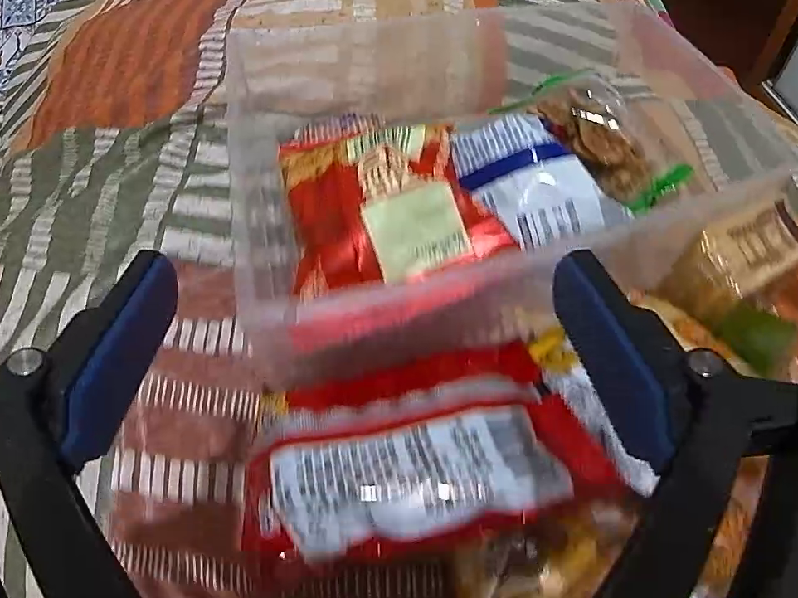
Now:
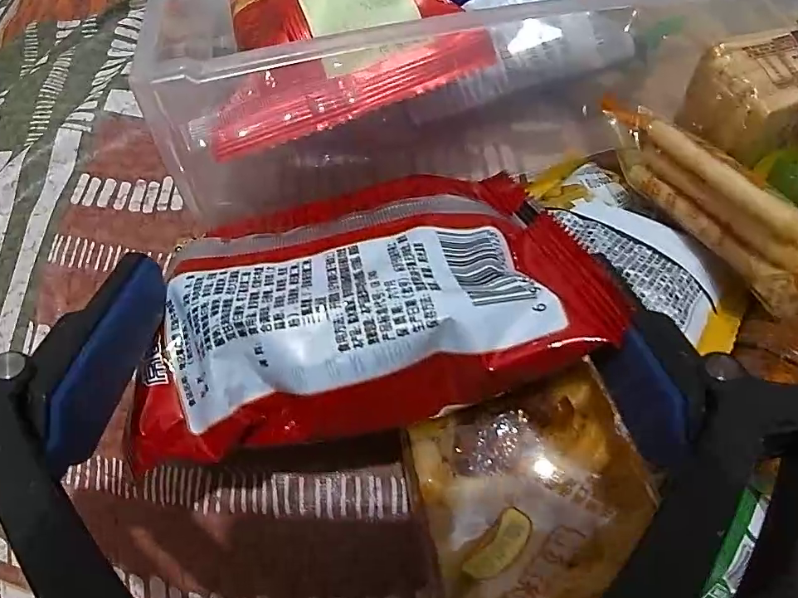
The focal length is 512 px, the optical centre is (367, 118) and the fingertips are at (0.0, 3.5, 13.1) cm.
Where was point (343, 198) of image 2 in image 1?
[401, 369]
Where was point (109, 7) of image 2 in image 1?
[150, 129]
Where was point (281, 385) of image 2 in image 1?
[382, 534]
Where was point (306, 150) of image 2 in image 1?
[368, 340]
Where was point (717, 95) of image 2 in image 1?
[699, 277]
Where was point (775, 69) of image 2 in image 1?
[752, 248]
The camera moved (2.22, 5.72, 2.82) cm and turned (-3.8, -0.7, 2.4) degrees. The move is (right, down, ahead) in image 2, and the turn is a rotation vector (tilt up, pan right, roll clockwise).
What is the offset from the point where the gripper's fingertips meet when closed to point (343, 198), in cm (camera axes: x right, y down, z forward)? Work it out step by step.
Same point in image 1: (401, 369)
Lens distortion: too large to triangulate
Depth by eye ≈ 13.9 cm
Right of the camera = (x − centre x) × depth / focal length = (343 − 367) × 13.9 / 512 = -0.7 cm
Down from the camera = (y − centre y) × depth / focal length = (198 − 118) × 13.9 / 512 = 2.2 cm
From the fingertips = (right, down, depth) − fingertips = (-0.7, 2.2, 13.9) − (0.0, 3.5, 13.1) = (-0.7, -1.3, 0.8) cm
Would closing now pinch that exact spot? maybe
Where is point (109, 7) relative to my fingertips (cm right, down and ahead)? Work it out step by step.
Same point in image 1: (150, 129)
Lens distortion: too large to triangulate
Depth by eye ≈ 27.0 cm
Right of the camera ≈ -15.3 cm
Down from the camera ≈ -6.6 cm
From the fingertips = (right, down, depth) − fingertips = (-15.3, -6.6, 27.0) − (0.0, 3.5, 13.1) = (-15.3, -10.1, 13.9) cm
Would closing now pinch that exact spot? no
